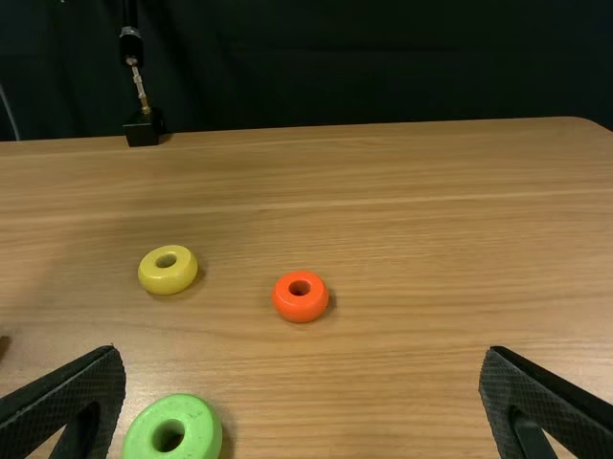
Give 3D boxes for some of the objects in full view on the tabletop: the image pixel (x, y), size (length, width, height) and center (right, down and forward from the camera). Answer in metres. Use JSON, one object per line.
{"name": "orange ring", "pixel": [302, 295], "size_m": [0.040, 0.036, 0.022], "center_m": [-0.004, 0.055, 0.289]}

